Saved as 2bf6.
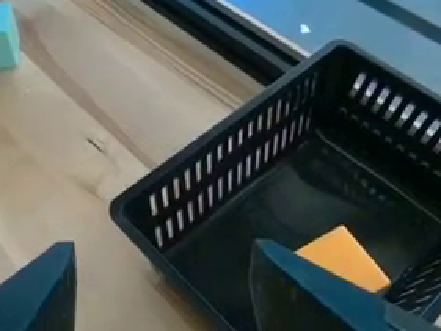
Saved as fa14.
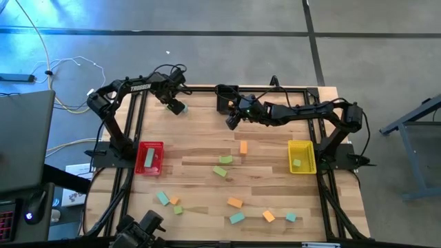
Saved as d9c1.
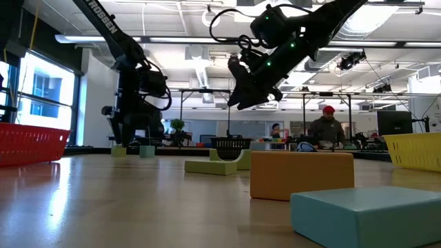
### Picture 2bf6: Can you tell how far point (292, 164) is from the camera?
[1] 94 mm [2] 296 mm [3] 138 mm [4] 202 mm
[2]

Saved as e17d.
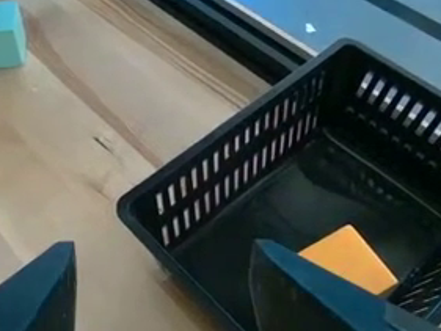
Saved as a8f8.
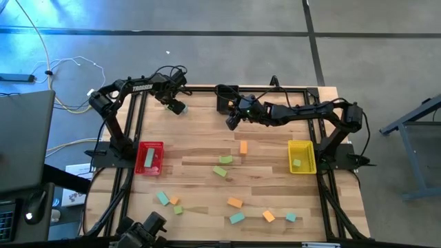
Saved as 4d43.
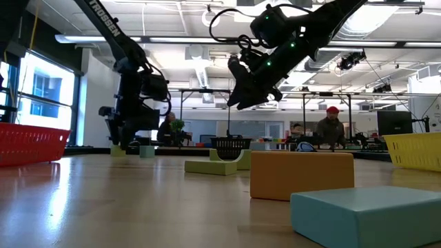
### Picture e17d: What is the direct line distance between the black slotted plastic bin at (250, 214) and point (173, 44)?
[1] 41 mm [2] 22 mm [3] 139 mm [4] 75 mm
[3]

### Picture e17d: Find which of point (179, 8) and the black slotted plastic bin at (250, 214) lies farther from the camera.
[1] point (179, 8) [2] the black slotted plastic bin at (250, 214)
[1]

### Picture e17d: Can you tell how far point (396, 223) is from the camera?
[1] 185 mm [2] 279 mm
[2]

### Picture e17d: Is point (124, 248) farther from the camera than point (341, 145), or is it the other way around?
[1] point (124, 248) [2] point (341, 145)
[2]

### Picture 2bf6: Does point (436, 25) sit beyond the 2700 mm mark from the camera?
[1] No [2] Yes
[1]

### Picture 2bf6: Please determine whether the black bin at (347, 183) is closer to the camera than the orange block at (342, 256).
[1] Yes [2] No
[2]

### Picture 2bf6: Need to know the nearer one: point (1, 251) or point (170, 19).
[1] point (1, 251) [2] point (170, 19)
[1]

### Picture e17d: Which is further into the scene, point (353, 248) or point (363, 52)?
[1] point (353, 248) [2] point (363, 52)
[2]

